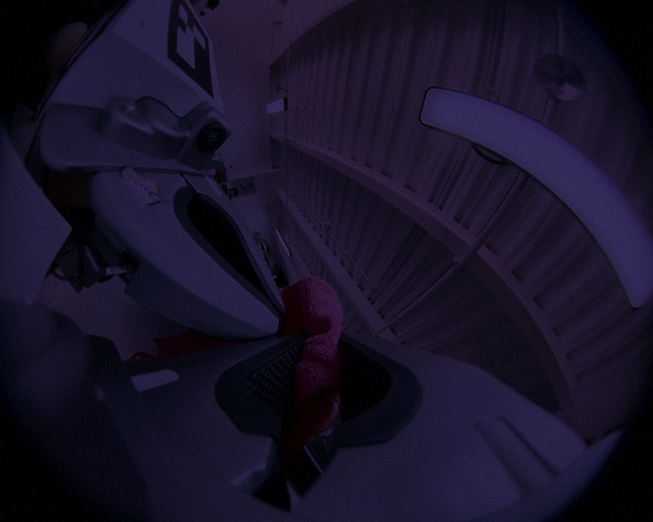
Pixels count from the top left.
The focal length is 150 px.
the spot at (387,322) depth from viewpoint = 1.75 metres
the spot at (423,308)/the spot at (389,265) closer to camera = The spot at (423,308)
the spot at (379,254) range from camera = 1.55 metres
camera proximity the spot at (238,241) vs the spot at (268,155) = The spot at (238,241)
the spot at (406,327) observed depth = 1.48 metres
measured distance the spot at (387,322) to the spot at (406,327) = 0.30 metres
